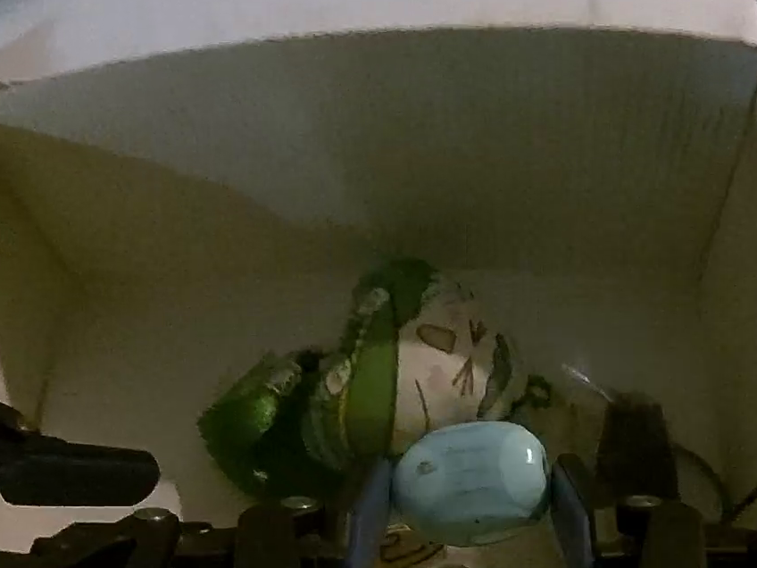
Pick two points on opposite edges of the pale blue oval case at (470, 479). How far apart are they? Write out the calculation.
True size ~ 2.7 cm
Edge pixels: (470, 422), (470, 546)
Size in pixels = 546 - 422 = 124 px
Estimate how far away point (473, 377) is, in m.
0.199
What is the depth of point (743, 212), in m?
0.198
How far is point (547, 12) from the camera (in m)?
0.353
